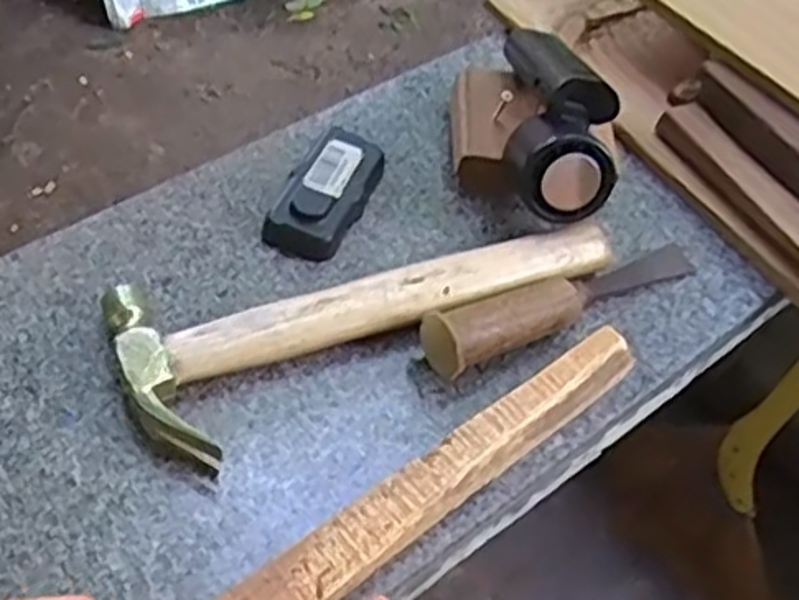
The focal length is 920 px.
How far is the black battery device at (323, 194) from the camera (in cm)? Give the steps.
Edges: (358, 135), (289, 255)
Actual span ≈ 9.3 cm
Apparent span = √((358 - 289)² + (255 - 135)²) = 138 px
Depth = focal length × actual span / apparent span = 920 × 9.3 / 138 = 62.0 cm
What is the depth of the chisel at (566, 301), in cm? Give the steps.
Edges: (423, 355), (674, 244)
Actual span ≈ 17.1 cm
Apparent span = √((674 - 423)² + (355 - 244)²) = 274 px
Depth = focal length × actual span / apparent span = 920 × 17.1 / 274 = 57.4 cm
